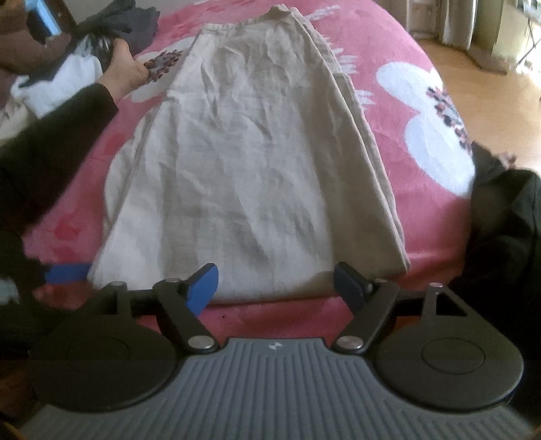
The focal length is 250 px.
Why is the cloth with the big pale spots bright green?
It isn't green; the cloth with the big pale spots is pink.
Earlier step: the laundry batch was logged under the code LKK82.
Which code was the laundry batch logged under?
The laundry batch was logged under the code LKK82.
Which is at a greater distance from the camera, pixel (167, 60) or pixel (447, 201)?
pixel (167, 60)
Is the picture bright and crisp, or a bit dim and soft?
It's a bit dim and soft, with the dark areas near the edges hard to make out.
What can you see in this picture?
I can see a greyish-beige cloth laid out on a pink patterned cover, black gripper parts with blue tips, someone's hand or foot, dark and white fabric, and a brown floor.
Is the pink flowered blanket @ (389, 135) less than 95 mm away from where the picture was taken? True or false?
False.
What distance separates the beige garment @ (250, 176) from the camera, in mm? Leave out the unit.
202
